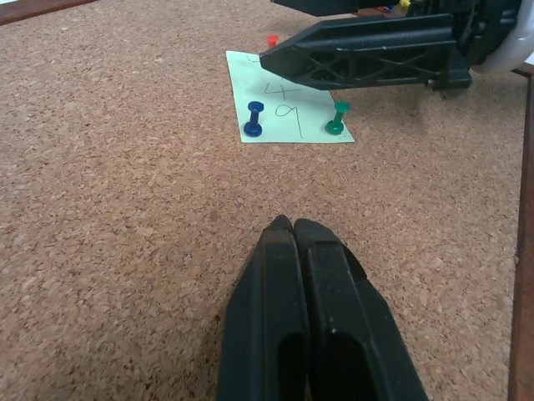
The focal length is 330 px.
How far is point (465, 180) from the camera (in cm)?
14.1
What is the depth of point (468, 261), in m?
0.113
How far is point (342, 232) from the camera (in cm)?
11.3
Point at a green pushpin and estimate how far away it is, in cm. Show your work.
Pixel: (335, 127)
Opposite edges: (332, 133), (345, 102)
Size in pixels = √((345 - 332)² + (133 - 102)²) = 34 px
Actual size ≈ 1.4 cm
Distance = focal length · actual size / size in pixels = 330 · 1.4 / 34 = 13.6 cm
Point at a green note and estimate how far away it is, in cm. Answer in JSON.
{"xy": [295, 116], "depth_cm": 15.3}
